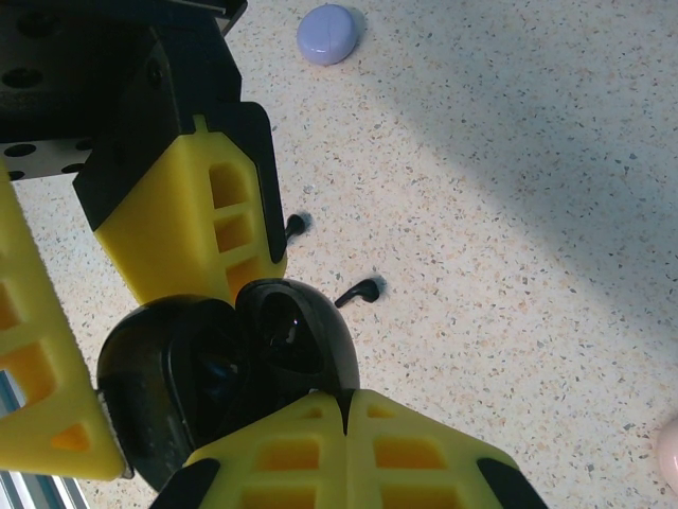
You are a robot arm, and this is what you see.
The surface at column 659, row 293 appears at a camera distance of 9.6 inches.
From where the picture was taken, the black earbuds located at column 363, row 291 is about 11.0 inches away.
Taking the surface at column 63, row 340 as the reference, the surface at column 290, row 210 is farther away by 9.7 inches.
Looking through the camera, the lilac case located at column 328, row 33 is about 12.7 inches away.
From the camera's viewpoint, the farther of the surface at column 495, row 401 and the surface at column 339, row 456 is the surface at column 495, row 401.
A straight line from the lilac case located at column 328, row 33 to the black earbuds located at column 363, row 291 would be 8.0 inches long.
